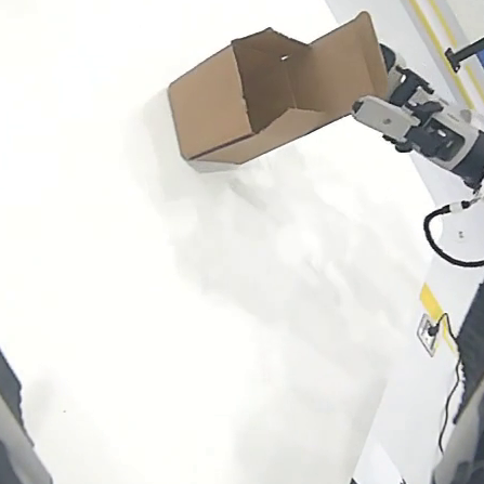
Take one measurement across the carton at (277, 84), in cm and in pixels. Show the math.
Physical span ≈ 19.3 cm
Endpoints: (175, 131), (377, 39)
Span in pixels = sqrt((377 - 175)^2 + (131 - 39)^2) = 222 px
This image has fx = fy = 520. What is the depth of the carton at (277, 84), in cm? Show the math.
Depth = focal length * physical span / span in pixels = 520 * 19.3 / 222 = 45.2 cm
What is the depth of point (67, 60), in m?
0.422
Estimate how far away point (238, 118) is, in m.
0.433
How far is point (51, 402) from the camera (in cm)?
33.2
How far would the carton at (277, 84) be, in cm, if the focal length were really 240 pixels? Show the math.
Depth = focal length * physical span / span in pixels = 240 * 19.3 / 222 = 20.9 cm
